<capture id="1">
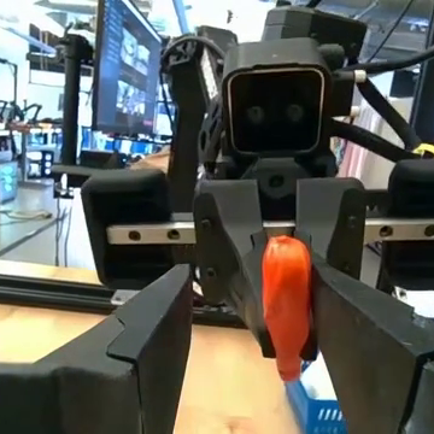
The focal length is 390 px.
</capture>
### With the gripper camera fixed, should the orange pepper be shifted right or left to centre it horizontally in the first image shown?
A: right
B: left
B

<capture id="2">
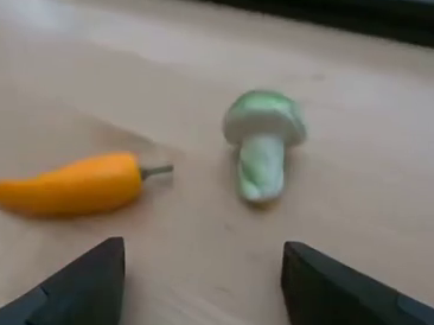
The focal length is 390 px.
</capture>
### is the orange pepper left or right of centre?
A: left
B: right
A

